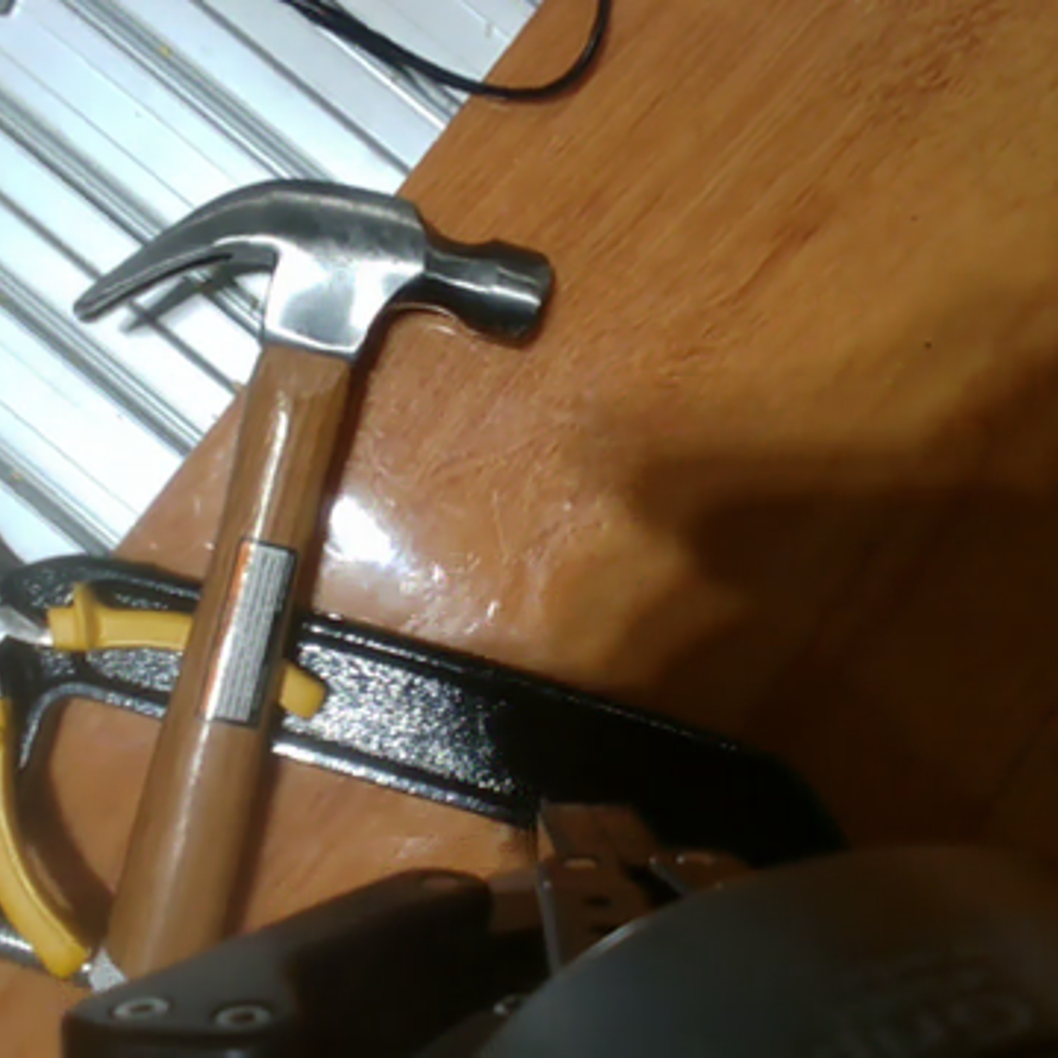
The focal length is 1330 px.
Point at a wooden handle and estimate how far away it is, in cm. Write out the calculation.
Position in the image: (189, 836)
Edge pixels: (185, 654), (276, 678)
Apparent span = sqrt((276 - 185)^2 + (678 - 654)^2) = 94 px
Real span ≈ 2.8 cm
Distance from the camera = focal length * real span / apparent span = 1330 * 2.8 / 94 = 39.6 cm
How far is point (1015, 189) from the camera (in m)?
0.41
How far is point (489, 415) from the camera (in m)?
0.43
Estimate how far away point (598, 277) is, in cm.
42.3
